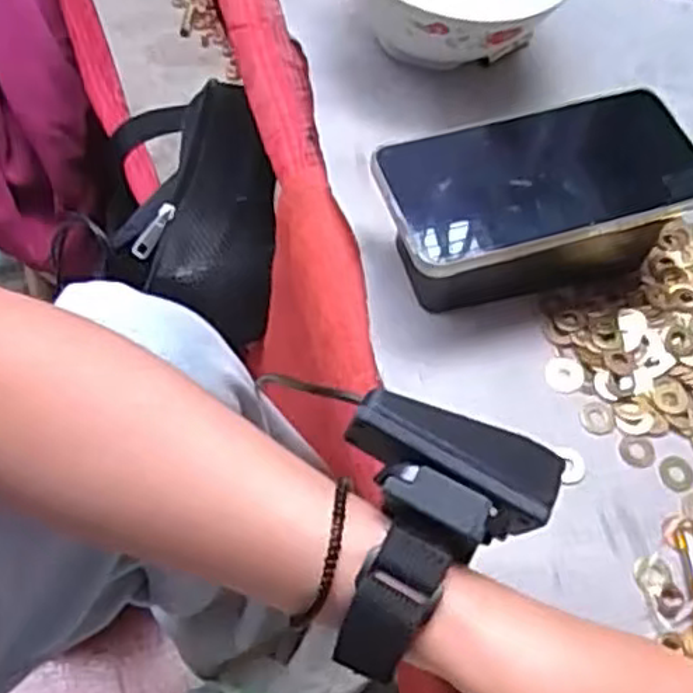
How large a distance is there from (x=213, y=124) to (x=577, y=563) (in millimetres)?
437

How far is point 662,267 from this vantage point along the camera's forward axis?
1.524 feet

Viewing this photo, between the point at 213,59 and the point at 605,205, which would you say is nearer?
the point at 605,205

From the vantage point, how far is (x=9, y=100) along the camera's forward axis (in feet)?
2.98

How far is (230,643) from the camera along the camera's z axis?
0.57 metres

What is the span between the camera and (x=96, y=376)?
27.8 cm

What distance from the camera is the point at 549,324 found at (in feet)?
1.45

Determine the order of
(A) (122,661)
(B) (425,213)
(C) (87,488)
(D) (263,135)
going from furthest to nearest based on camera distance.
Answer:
(A) (122,661) → (D) (263,135) → (B) (425,213) → (C) (87,488)

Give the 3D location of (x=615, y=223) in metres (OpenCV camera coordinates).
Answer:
(0.128, -0.059, 0.408)

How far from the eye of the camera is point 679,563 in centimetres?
38.1

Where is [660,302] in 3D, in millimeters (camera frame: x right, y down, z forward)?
(164, -23, 449)

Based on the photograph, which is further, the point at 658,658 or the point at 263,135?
the point at 263,135

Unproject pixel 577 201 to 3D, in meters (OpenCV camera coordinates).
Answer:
(0.111, -0.070, 0.412)

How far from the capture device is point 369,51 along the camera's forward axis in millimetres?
510

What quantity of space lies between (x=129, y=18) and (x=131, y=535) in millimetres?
678

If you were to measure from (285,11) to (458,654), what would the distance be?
0.41m

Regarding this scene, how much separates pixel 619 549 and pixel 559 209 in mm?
160

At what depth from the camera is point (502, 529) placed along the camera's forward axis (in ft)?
0.92

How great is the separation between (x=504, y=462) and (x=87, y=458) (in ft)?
0.45

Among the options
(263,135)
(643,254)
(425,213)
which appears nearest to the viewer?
(425,213)

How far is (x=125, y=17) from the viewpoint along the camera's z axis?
2.695 feet

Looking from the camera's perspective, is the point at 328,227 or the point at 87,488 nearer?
the point at 87,488

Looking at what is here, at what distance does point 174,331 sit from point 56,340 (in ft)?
0.30
